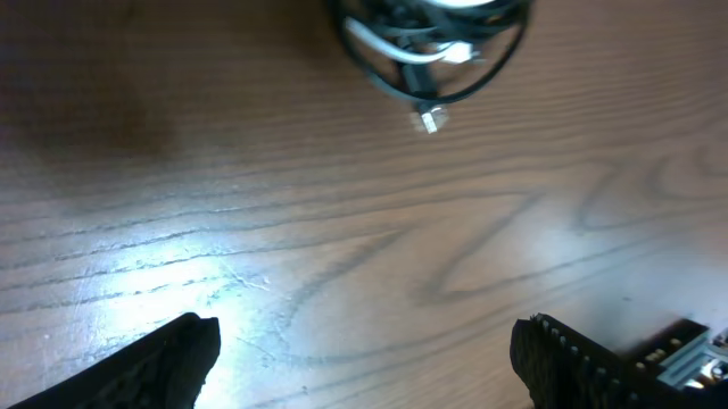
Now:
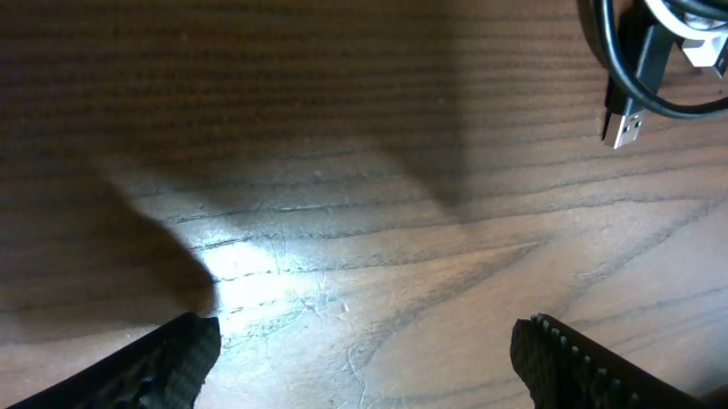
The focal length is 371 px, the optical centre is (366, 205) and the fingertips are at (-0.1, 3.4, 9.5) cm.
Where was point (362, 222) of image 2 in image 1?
[268, 217]
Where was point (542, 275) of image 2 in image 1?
[413, 255]
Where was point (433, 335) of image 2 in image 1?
[337, 303]
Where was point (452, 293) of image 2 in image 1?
[344, 269]
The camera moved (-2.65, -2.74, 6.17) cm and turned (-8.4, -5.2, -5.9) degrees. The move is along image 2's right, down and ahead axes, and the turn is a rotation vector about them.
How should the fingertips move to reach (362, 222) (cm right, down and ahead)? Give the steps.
In image 1: (268, 217)
Lens distortion: small
Corrected for the turn = (268, 217) rotated by (8.4, 5.2, 5.9) degrees = (305, 154)
Shift in y = 154 - 222 = -68 px
Pixels from centre = 154 - 205 = -51 px
Depth = (focal length × move down - pixels from centre × move ahead) / shift = (371 × (-2.74) - (-51) × 6.17) / (-68) = (-1016.54 - (-314.67)) / (-68) = -701.87 / (-68) = 10.3 cm
Right of the camera = (x - centre x) × depth / focal length = (362 - 366) × 10.3 / 371 = -0.1 cm
Down from the camera = (y - centre y) × depth / focal length = (222 - 205) × 10.3 / 371 = 0.5 cm
From the fingertips = (right, down, depth) - fingertips = (-0.1, 0.5, 10.3) - (-0.1, 3.4, 9.5) = (0.0, -2.9, 0.8) cm
Between the fingers? no
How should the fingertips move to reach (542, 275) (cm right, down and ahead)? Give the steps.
In image 1: (413, 255)
Lens distortion: small
Corrected for the turn = (413, 255) rotated by (8.4, 5.2, 5.9) degrees = (444, 207)
Shift in x = 444 - 542 = -98 px
Pixels from centre = 444 - 366 = 78 px
Depth = (focal length × move right - pixels from centre × move ahead) / shift = (371 × (-2.65) - 78 × 6.17) / (-98) = (-983.15 - 481.26) / (-98) = -1464.41 / (-98) = 14.9 cm
Right of the camera = (x - centre x) × depth / focal length = (542 - 366) × 14.9 / 371 = 7.1 cm
Down from the camera = (y - centre y) × depth / focal length = (275 - 205) × 14.9 / 371 = 2.8 cm
From the fingertips = (right, down, depth) - fingertips = (7.1, 2.8, 14.9) - (-0.1, 3.4, 9.5) = (7.2, -0.6, 5.4) cm
Between the fingers? no
